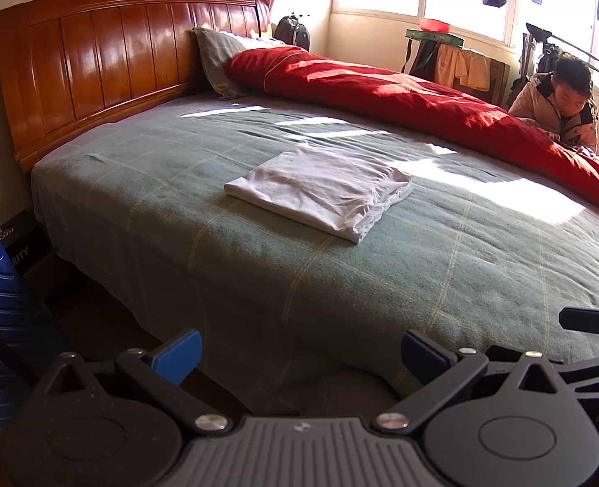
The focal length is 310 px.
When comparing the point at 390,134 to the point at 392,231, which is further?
the point at 390,134

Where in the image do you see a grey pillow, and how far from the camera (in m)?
(219,59), 1.120 m

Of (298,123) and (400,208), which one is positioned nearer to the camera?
(400,208)

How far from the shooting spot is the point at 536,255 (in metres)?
0.394

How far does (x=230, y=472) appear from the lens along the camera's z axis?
4.5cm

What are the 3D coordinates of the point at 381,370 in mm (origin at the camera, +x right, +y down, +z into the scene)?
(82, 125, 280)

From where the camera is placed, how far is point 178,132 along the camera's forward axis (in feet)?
2.269

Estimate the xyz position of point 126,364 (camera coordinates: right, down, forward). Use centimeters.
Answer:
(-5.3, 3.6, 7.8)

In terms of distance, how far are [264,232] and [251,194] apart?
0.230ft

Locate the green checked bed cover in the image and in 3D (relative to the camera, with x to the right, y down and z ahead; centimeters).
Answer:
(181, 195), at (-17.1, -7.0, 42.3)

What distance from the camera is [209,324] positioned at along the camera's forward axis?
1.241 ft

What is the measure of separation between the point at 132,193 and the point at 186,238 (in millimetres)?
150

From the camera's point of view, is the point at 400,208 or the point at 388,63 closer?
the point at 400,208

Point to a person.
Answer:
(561, 105)

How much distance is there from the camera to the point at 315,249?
35.0cm

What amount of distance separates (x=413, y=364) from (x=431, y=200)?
17.71 inches

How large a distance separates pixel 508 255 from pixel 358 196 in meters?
0.247

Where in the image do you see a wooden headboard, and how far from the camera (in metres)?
(99, 63), 0.727 metres

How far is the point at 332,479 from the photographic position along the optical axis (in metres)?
0.044

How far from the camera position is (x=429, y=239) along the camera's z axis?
397 millimetres

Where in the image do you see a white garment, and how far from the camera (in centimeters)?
(322, 189), 43.4 centimeters

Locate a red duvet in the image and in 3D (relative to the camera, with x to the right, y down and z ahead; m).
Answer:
(429, 100), at (0.418, -0.467, 0.861)

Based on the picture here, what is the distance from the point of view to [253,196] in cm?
40.6
